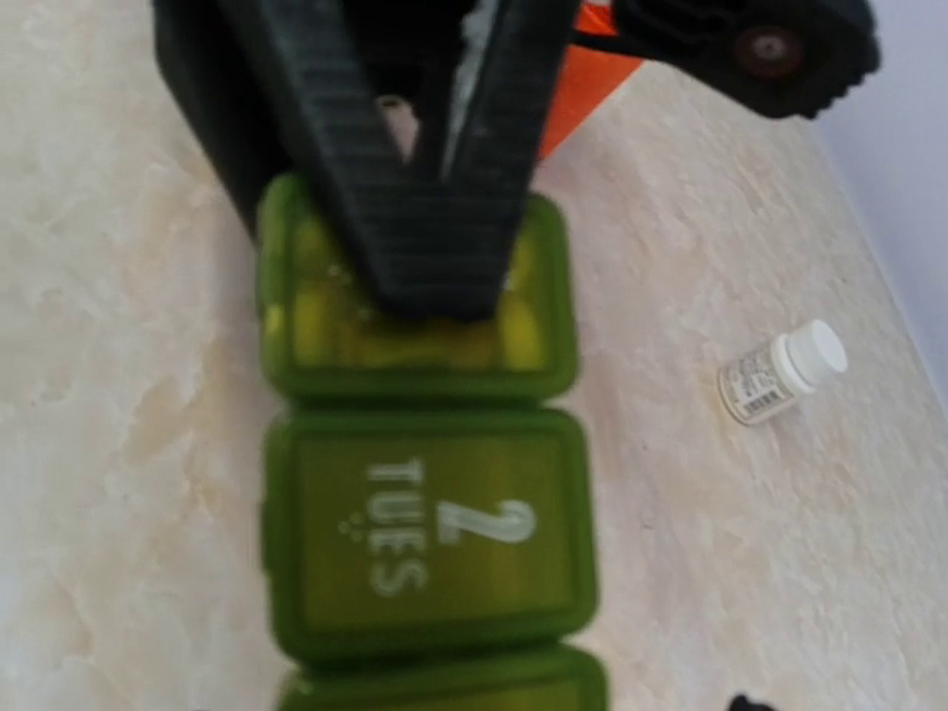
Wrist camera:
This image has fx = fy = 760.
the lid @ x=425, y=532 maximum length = 3.8 cm
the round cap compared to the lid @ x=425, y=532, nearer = The lid
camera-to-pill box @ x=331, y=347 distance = 8.4 cm
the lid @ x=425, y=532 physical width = 2.7 cm
